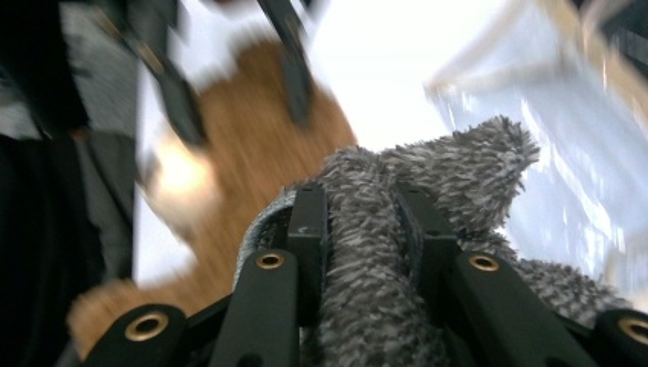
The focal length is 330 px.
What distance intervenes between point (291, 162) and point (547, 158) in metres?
0.277

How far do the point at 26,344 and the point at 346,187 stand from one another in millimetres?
318

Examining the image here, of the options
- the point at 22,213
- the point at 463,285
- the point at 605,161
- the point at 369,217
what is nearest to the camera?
the point at 463,285

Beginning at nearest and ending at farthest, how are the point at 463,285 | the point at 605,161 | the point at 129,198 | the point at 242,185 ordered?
the point at 463,285
the point at 242,185
the point at 605,161
the point at 129,198

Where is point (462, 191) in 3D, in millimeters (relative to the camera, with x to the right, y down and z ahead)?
(41, 2, 97)

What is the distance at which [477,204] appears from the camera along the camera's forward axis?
9.6 cm

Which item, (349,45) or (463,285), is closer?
(463,285)

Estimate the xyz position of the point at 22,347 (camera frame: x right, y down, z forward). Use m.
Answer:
(-0.236, 0.128, 0.259)

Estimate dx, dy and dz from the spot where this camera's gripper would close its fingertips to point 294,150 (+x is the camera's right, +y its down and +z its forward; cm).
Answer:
(-2.4, -2.3, 5.7)

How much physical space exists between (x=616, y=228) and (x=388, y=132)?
212mm

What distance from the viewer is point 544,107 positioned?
1.157ft

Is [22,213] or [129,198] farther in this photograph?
[129,198]

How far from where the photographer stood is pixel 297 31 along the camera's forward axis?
16.0cm

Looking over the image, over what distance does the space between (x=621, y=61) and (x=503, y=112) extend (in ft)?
0.465

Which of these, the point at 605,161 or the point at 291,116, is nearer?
the point at 291,116

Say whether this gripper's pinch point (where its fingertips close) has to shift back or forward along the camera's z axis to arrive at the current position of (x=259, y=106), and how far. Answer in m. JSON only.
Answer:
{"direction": "forward", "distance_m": 0.063}

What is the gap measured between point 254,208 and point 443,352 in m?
0.113

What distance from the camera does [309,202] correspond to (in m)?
0.088

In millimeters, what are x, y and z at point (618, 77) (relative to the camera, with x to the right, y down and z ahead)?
(325, -118, 365)

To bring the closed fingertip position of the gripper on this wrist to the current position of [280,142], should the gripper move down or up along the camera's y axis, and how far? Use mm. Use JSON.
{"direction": "up", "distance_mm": 27}

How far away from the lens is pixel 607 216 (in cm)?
29.0

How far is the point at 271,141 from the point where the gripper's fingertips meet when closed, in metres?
0.073

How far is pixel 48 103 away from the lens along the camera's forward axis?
1.423 feet

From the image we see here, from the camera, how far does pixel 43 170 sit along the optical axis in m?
0.329

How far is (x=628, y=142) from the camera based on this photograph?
339 millimetres

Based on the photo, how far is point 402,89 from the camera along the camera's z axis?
1.137 feet

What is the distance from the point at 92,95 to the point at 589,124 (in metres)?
1.342
